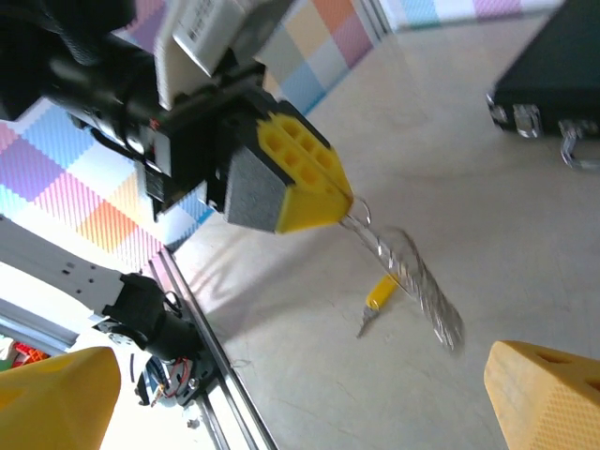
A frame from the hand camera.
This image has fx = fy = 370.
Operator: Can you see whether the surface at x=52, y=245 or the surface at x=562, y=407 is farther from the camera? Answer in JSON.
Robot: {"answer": "surface at x=52, y=245"}
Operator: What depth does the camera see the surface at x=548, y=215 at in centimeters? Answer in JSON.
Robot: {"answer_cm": 37.0}
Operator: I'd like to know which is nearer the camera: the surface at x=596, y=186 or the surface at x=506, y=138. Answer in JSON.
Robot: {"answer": "surface at x=596, y=186"}
